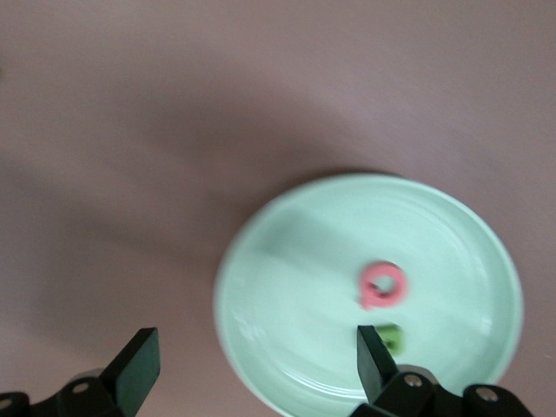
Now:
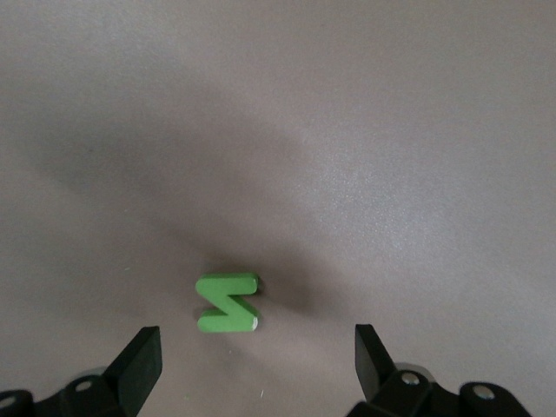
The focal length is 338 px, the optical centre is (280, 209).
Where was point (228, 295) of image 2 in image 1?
out of view
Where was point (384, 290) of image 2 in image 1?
[76, 24]
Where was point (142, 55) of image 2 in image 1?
out of view
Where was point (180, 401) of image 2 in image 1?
out of view
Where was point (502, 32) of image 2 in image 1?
out of view
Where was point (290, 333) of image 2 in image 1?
[18, 75]
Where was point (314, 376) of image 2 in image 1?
[49, 112]
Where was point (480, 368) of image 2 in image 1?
[177, 87]
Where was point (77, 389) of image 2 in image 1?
on the gripper
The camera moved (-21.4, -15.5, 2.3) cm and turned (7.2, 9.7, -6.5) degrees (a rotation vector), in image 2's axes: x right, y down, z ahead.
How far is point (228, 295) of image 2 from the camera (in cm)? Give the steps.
Match in image 1: out of view, so can't triangulate
Estimated depth ≈ 17.3 cm
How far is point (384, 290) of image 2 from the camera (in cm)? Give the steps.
Match in image 1: (76, 24)
Lens distortion: small
Without the rotation = (76, 24) rotated by (-7.2, -9.7, 6.5) degrees = (28, 32)
Shift in x = 28 - 384 = -356 px
Pixels from centre = 28 - 280 = -252 px
Depth = (focal length × move right - pixels from centre × move ahead) / shift = (338 × (-21.4) - (-252) × 2.3) / (-356) = (-7233.2 - (-579.6)) / (-356) = -6653.6 / (-356) = 18.7 cm
